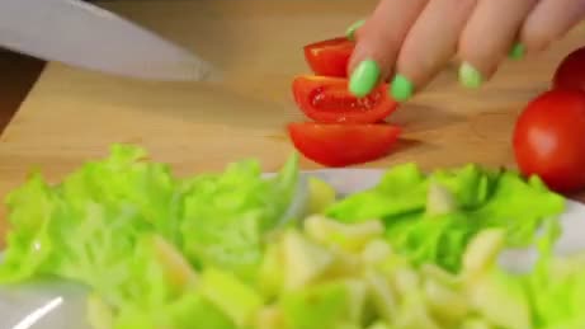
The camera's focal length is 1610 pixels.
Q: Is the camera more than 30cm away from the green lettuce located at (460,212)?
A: Yes.
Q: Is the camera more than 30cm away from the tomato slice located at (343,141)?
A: Yes.
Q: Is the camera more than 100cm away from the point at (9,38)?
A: No.
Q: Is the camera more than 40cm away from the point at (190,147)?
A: Yes.
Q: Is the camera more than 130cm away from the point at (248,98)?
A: No.
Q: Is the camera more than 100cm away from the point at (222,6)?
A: No.
